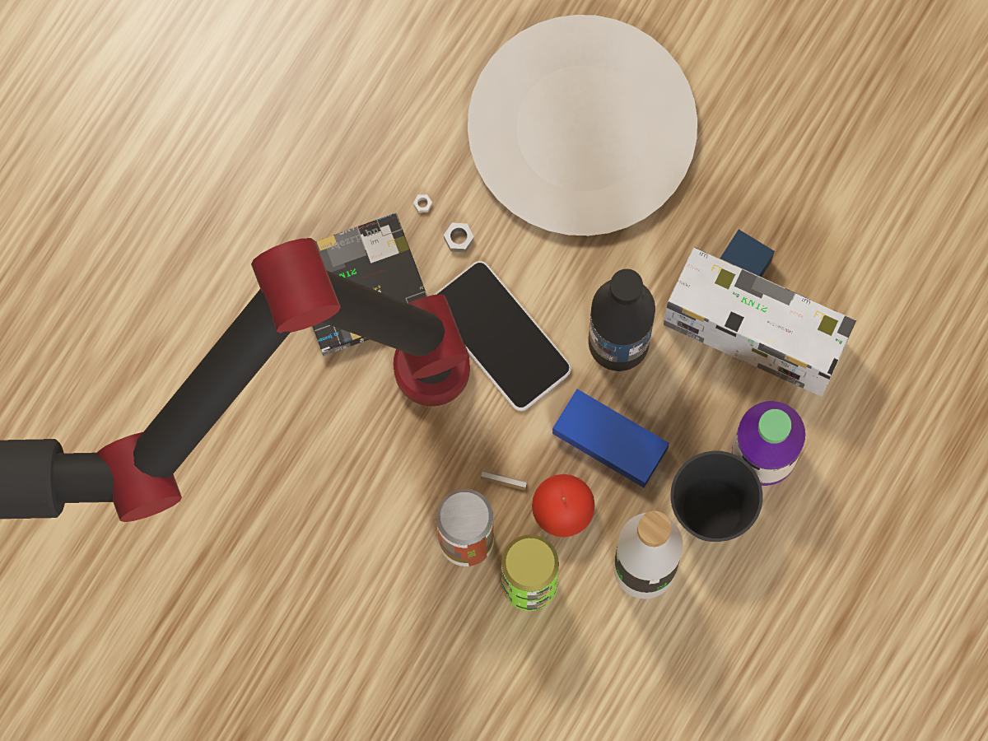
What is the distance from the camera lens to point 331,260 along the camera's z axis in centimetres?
331.3

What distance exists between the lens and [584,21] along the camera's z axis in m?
3.372

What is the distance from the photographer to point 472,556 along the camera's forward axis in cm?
321.7

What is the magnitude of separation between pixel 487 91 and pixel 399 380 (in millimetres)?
308

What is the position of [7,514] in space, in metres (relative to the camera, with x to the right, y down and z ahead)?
(-0.416, 0.124, 2.911)

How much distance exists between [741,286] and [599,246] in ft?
0.578

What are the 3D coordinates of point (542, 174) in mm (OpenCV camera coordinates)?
(48, -193, 3352)

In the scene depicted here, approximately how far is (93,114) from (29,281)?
0.592 ft

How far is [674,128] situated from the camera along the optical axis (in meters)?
3.352

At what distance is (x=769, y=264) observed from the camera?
131.21 inches

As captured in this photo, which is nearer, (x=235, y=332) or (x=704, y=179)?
(x=235, y=332)

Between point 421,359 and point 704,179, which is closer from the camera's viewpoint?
point 421,359

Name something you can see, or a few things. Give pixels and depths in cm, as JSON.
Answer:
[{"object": "cup", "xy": [716, 496], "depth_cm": 328.2}, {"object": "plate", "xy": [582, 125], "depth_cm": 336.2}]

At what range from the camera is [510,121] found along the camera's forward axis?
3.361 metres

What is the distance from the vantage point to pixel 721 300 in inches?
127.04

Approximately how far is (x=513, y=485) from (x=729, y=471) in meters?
0.210

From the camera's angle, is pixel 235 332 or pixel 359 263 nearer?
pixel 235 332

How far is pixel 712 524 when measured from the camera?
3.276m
